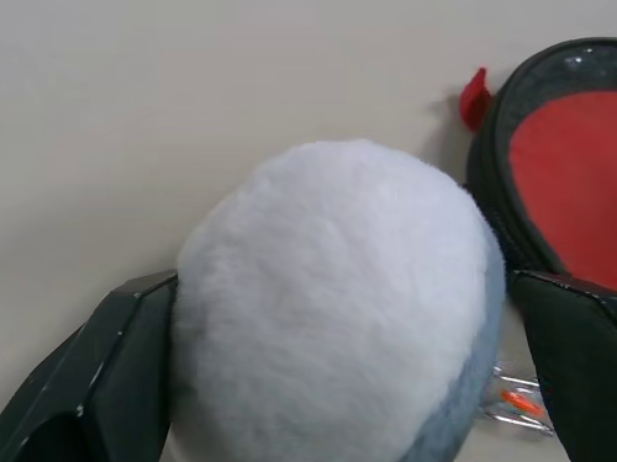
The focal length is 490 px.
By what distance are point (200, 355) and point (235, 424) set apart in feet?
0.039

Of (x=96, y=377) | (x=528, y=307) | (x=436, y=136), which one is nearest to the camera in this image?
(x=96, y=377)

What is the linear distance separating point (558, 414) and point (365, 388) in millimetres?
39

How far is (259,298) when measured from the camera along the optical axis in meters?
0.075

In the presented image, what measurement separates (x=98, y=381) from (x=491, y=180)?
0.123m

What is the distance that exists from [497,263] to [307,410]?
0.045m

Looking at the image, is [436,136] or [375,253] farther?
[436,136]

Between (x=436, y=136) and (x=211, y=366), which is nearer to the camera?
(x=211, y=366)

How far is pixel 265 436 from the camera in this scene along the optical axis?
2.79 inches

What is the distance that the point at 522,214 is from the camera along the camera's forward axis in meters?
0.138

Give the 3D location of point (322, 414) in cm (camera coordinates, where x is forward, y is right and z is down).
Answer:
(6.9, 0.2, 2.6)

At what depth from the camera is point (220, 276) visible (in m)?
0.080

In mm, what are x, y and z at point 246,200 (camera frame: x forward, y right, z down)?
(89, -11, -6)

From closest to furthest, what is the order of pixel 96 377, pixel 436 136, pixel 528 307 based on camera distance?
pixel 96 377, pixel 528 307, pixel 436 136

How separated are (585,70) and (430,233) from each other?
17.0 cm

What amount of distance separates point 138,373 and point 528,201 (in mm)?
140

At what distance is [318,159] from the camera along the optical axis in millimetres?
88

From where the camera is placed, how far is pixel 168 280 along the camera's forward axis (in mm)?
85

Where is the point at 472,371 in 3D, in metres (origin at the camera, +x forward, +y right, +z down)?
(0.077, 0.026, 0.023)

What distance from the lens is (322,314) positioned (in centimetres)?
7.2

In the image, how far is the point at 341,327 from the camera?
0.232ft

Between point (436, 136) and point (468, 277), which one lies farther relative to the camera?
point (436, 136)

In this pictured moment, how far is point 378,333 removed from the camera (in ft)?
0.231
